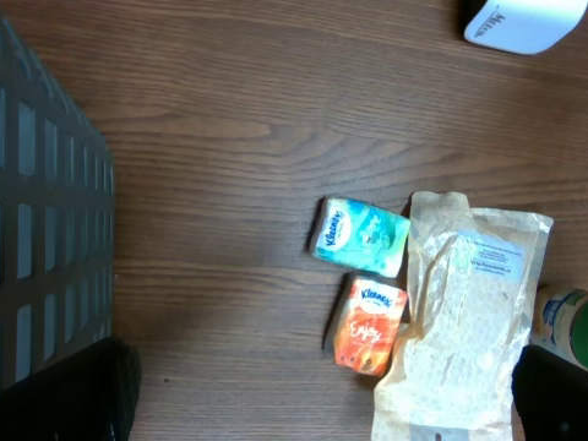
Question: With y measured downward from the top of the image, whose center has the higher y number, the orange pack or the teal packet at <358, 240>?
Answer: The orange pack.

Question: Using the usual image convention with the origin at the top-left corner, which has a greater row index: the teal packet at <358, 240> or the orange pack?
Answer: The orange pack.

